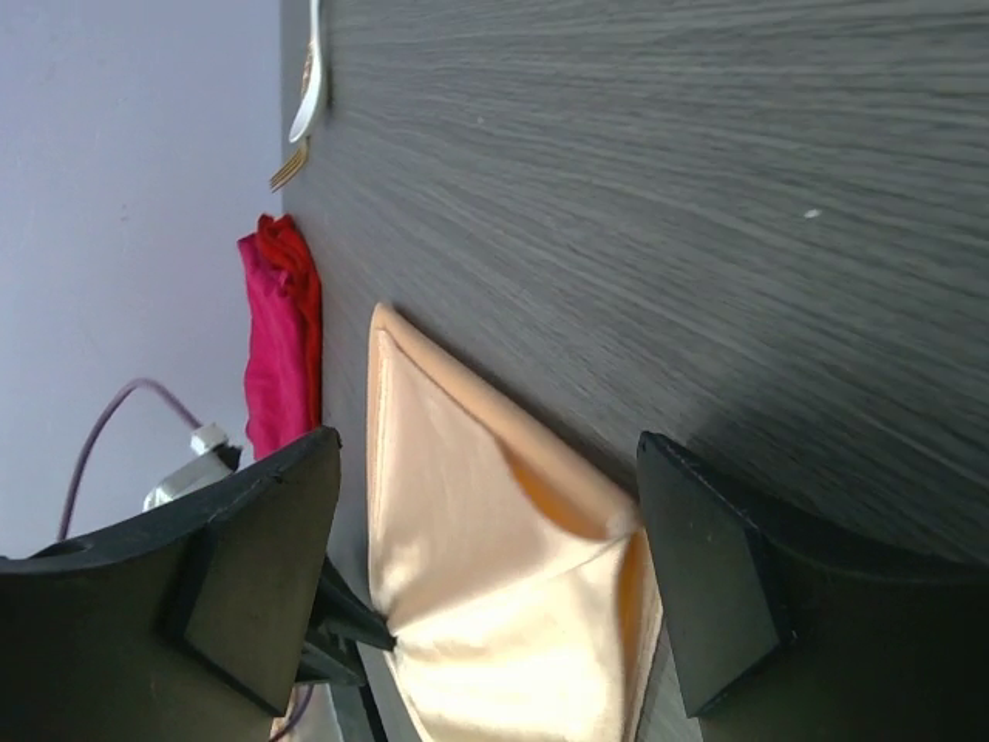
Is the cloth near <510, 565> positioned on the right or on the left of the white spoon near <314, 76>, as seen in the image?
right

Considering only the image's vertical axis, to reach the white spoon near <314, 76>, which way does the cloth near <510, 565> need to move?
up

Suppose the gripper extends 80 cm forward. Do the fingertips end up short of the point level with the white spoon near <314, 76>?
no

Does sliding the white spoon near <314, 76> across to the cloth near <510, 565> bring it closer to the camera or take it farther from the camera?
closer

